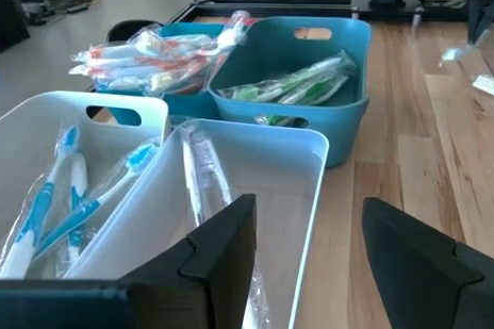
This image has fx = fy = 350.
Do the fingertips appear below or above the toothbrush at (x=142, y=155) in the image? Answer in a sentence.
In the image, the fingertips are below the toothbrush at (x=142, y=155).
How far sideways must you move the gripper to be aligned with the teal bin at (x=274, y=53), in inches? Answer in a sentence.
The lateral offset of the teal bin at (x=274, y=53) from the gripper fingertips is 0.8 in to the left.
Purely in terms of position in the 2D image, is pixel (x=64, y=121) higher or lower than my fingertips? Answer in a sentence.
Pixel (x=64, y=121) is higher in the 2D image.
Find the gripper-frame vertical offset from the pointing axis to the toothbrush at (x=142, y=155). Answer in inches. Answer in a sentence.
For the arm to point straight at the toothbrush at (x=142, y=155), its up/down shift in the tool frame is 1.6 in down.
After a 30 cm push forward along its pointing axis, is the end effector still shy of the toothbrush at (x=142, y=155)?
no
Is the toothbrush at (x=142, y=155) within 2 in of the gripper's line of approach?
no
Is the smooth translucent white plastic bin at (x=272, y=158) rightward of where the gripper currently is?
no
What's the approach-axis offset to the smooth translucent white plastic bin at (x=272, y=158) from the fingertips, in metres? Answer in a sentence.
In the gripper's forward direction, the gap from the tips to the smooth translucent white plastic bin at (x=272, y=158) measures 0.183 m.
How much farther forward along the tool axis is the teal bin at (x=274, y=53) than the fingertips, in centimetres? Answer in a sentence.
Counting only the direction the gripper points, the teal bin at (x=274, y=53) is ahead of the jaw tips by 37.5 cm.
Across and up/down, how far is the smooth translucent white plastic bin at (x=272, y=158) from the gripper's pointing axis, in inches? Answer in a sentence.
The alignment correction needed for the smooth translucent white plastic bin at (x=272, y=158) in the tool frame is 0.7 in to the left and 1.9 in down.
